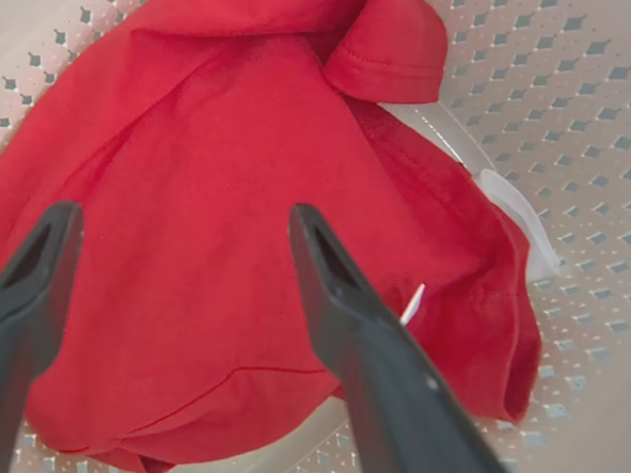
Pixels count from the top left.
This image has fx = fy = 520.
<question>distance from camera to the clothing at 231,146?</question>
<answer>0.207m.</answer>
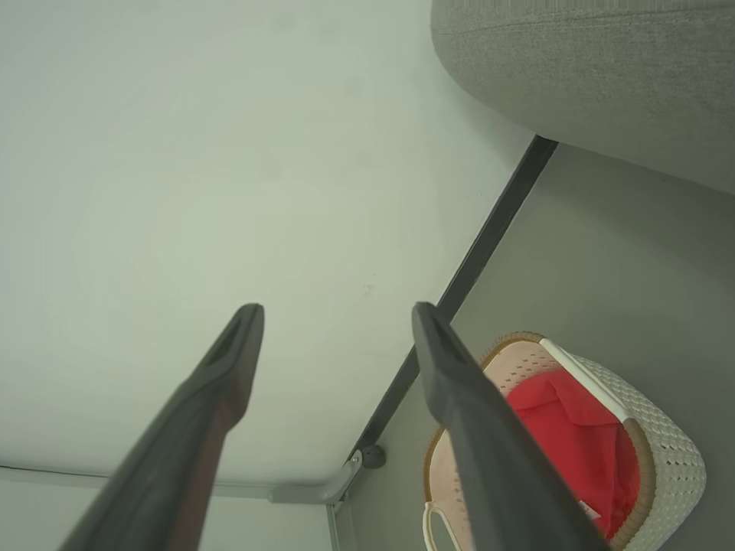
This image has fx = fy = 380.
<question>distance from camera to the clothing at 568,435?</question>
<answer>0.428m.</answer>
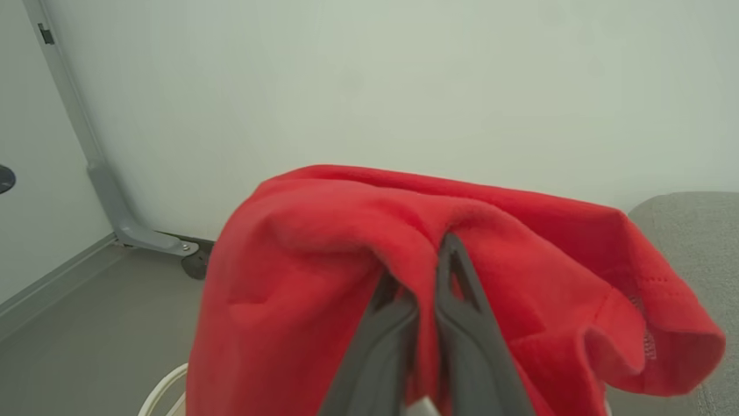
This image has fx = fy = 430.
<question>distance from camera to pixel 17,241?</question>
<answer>0.859m.</answer>
